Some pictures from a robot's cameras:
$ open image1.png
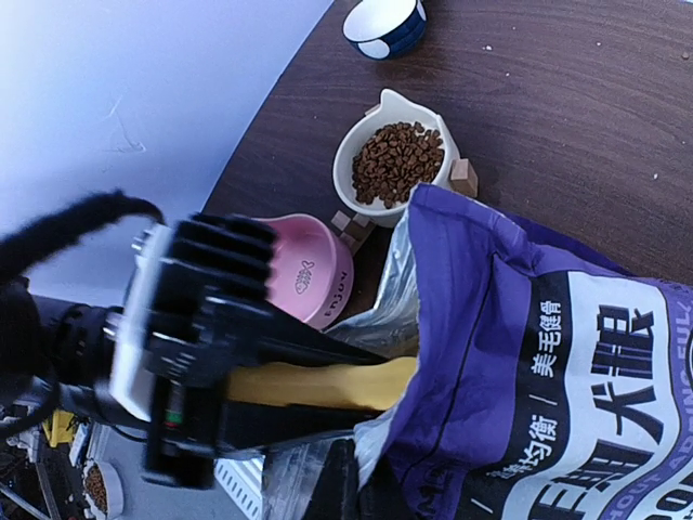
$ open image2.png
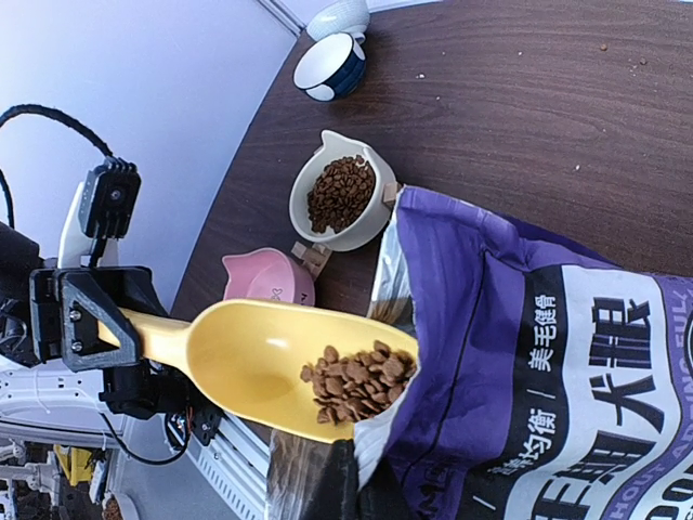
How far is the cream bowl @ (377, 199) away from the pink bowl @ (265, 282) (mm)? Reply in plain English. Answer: Around 187 millimetres, point to point.
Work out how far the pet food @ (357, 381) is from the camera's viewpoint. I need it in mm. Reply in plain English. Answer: 148 millimetres.
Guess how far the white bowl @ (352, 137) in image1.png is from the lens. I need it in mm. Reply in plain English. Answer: Roughly 384 millimetres.
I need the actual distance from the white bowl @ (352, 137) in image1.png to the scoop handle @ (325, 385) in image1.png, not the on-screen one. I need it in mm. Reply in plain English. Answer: Best guess: 298 millimetres.
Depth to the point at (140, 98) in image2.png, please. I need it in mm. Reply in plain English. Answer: The point at (140, 98) in image2.png sits about 548 millimetres away.
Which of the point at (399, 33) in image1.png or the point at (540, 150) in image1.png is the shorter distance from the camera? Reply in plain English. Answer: The point at (540, 150) in image1.png is closest.
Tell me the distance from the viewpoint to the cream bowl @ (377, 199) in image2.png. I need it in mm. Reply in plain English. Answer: 369 millimetres from the camera.
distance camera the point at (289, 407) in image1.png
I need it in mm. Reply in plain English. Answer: 133 millimetres from the camera.
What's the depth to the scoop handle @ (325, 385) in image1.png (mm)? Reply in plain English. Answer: The camera is 151 millimetres from the scoop handle @ (325, 385) in image1.png.
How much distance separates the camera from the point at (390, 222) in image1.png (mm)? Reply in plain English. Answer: 354 millimetres from the camera.
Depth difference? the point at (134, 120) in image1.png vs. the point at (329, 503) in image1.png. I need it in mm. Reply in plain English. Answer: I'd say 430 millimetres.
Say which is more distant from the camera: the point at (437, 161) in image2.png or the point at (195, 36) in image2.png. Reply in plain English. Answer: The point at (195, 36) in image2.png is farther.
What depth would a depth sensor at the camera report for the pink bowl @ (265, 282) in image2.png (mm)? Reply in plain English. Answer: Looks like 461 millimetres.
